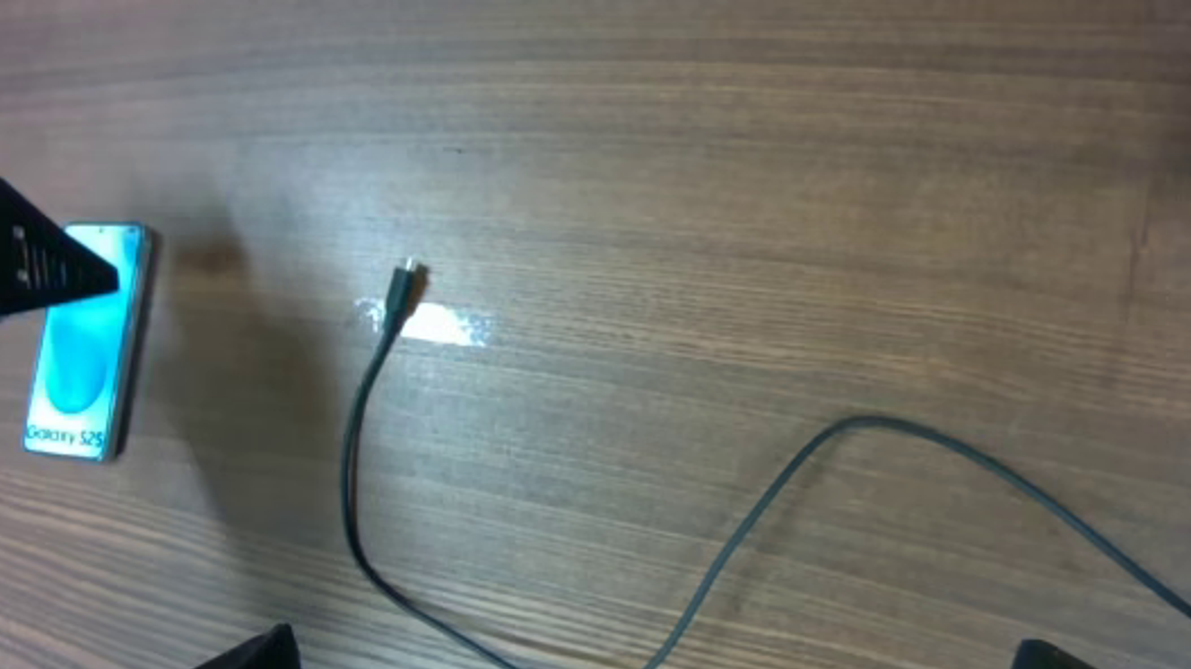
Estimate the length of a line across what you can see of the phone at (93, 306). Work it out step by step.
Physical size ≈ 14.3 cm
Opposite edges: (70, 457), (106, 225)
Size in pixels = √((106 − 70)² + (457 − 225)²) = 235 px
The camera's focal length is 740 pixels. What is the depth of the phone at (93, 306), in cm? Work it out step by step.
Depth = focal length × physical size ÷ size in pixels = 740 × 14.3 ÷ 235 = 45.0 cm
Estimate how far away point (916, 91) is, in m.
0.34
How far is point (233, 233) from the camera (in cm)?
43.2
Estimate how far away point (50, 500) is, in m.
0.44
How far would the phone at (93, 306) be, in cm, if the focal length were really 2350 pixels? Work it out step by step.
Depth = focal length × physical size ÷ size in pixels = 2350 × 14.3 ÷ 235 = 143.0 cm
